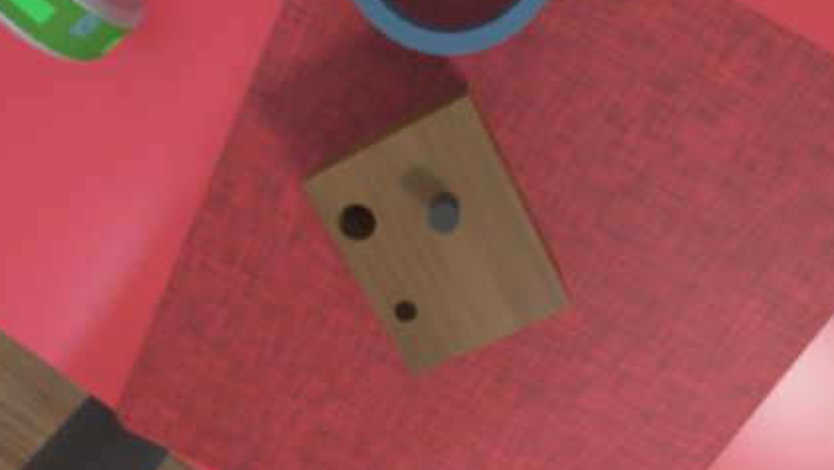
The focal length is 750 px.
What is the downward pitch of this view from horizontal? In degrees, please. 72
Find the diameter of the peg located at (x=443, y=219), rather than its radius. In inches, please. 0.5
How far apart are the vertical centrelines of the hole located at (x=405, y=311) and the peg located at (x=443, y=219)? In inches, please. 2.1
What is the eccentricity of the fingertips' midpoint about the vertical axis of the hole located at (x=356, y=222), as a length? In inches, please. 2.0
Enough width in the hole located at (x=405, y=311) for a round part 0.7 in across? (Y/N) N
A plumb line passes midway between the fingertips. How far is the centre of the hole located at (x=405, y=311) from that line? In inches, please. 2.5
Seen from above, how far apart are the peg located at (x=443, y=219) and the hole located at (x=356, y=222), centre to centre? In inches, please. 1.6
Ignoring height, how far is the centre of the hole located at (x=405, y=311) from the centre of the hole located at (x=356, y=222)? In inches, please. 1.9
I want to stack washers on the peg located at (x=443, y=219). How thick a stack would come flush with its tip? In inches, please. 0.8
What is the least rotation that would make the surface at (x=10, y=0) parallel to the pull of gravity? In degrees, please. 69
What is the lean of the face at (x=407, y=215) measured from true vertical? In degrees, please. 90
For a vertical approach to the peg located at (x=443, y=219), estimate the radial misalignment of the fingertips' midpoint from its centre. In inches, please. 0.5
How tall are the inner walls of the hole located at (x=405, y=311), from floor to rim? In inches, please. 0.6
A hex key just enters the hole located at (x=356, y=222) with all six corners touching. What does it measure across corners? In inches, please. 0.7
